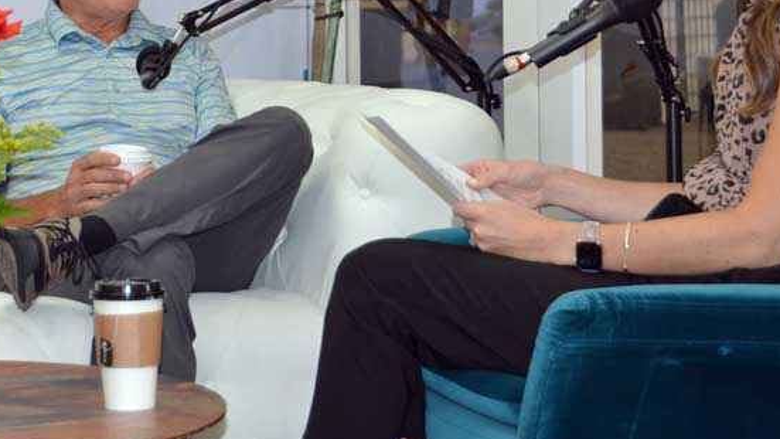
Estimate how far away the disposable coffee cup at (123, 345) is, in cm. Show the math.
Edge pixels: (127, 279), (127, 412)
Real size across the line of sight: about 17.9 cm
Size in the image = 412 - 279 = 133 px
Focal length: about 1560 px
Distance = focal length * real size / size in the image = 1560 * 17.9 / 133 = 210.0 cm
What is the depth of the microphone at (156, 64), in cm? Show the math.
Edge pixels: (169, 39), (146, 89)
Real size across the line of sight: about 11.8 cm
Size in the image = sqrt((169 - 146)^2 + (89 - 39)^2) = 55 px
Distance = focal length * real size / size in the image = 1560 * 11.8 / 55 = 334.7 cm
